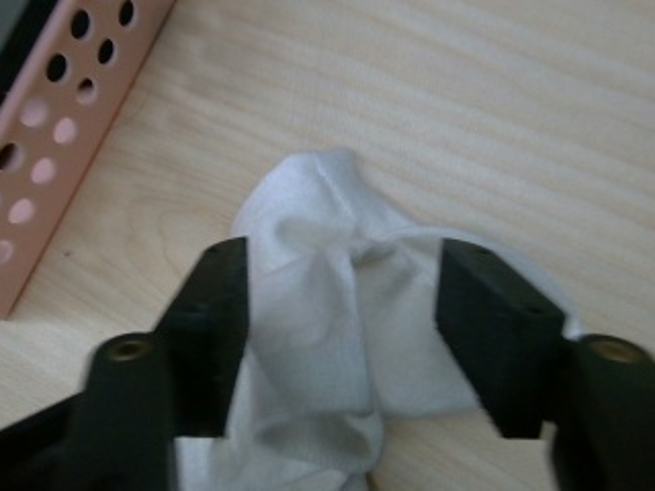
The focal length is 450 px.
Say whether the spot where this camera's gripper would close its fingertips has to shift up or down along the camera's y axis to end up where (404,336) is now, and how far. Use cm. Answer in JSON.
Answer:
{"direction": "down", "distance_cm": 2.0}

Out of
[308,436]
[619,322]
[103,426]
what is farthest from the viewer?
[619,322]

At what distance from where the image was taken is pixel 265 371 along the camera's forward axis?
0.127 meters

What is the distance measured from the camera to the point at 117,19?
141mm

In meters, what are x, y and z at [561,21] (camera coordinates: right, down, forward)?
(0.083, -0.080, 0.162)

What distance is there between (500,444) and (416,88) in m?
0.124

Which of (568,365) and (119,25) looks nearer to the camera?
(568,365)

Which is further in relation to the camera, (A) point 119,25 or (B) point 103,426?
(A) point 119,25

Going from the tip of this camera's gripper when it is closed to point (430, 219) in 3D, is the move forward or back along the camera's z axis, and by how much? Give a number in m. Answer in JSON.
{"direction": "forward", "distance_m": 0.043}

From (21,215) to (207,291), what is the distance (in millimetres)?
101

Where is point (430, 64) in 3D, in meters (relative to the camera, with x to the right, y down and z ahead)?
(0.037, -0.065, 0.162)

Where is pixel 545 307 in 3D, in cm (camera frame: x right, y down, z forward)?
(3.6, 1.0, 7.4)

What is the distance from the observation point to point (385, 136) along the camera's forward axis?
0.160 m

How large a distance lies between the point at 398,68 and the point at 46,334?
0.161m

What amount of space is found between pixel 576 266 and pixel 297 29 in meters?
0.129

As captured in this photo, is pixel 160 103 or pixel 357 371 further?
pixel 160 103

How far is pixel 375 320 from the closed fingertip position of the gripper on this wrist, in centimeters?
3.5

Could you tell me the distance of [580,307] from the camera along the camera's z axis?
0.150 meters

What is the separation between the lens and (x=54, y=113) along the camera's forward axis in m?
0.133

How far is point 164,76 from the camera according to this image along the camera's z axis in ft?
0.543

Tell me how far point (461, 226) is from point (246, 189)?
0.076 meters

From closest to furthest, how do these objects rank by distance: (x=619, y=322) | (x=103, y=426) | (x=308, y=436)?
(x=103, y=426), (x=308, y=436), (x=619, y=322)

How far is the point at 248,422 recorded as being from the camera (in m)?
0.129

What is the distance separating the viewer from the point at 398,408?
143mm

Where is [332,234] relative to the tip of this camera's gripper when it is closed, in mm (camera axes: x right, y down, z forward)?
(-2, -12, 30)

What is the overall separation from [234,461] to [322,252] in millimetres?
67

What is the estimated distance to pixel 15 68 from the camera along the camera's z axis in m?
0.111
